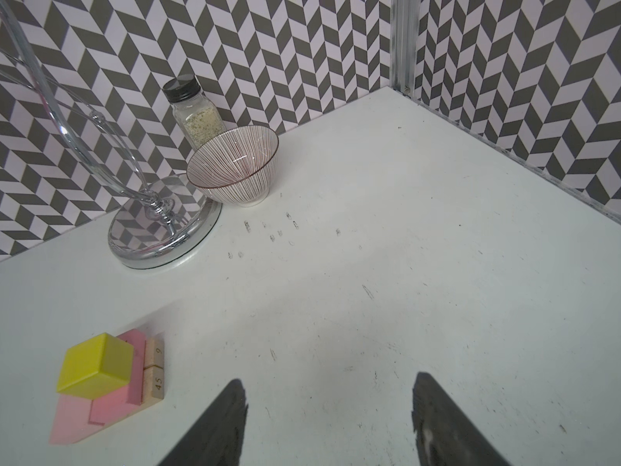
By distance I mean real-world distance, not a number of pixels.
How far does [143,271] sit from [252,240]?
0.14 m

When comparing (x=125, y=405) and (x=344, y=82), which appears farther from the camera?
(x=344, y=82)

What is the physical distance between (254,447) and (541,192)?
1.121ft

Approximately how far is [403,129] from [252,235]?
10.13 inches

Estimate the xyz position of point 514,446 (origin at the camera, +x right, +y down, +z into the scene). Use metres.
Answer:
(0.125, 0.122, 0.145)

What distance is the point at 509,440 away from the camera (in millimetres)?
147

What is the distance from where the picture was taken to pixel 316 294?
24.3 cm

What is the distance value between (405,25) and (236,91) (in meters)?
0.30

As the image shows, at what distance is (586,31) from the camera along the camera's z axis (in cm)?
25.1

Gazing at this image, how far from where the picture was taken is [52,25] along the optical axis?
316 millimetres

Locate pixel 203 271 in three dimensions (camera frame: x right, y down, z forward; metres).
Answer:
(-0.119, 0.042, 0.297)

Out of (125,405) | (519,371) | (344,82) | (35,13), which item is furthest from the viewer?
(344,82)

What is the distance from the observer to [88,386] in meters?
0.19

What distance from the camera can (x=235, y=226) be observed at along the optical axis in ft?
1.08

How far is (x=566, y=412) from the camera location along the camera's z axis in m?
0.15

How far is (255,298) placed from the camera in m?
0.26

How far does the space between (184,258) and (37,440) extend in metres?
0.18

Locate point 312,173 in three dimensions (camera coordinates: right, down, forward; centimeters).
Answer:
(0.6, -7.6, 36.3)

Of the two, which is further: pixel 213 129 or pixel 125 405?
pixel 213 129

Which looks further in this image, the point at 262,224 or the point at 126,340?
the point at 262,224

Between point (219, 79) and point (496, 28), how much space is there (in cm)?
37.3

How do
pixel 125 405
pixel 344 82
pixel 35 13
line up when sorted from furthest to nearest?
1. pixel 344 82
2. pixel 35 13
3. pixel 125 405

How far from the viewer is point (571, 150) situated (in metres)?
0.29
